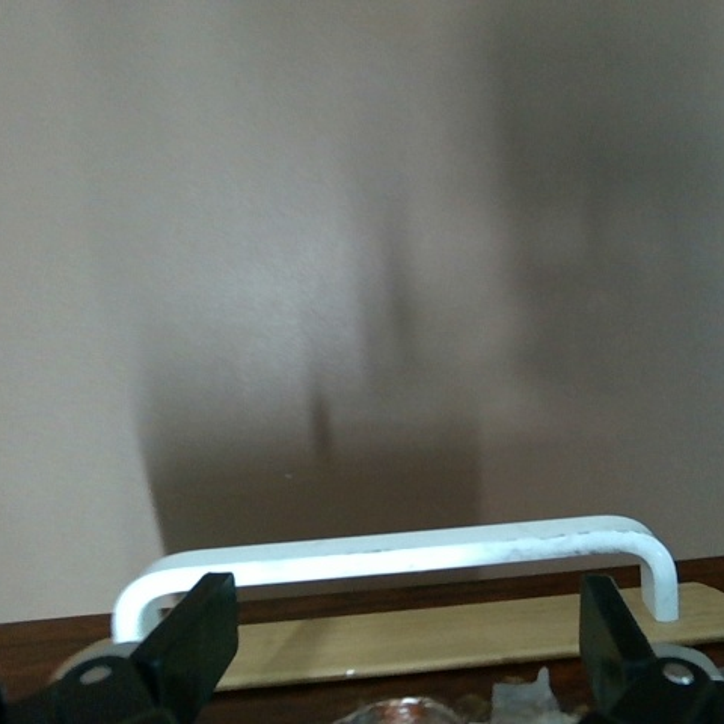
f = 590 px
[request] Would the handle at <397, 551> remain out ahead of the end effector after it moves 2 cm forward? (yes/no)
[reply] No
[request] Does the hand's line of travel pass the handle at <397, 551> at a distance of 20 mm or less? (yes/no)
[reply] Yes
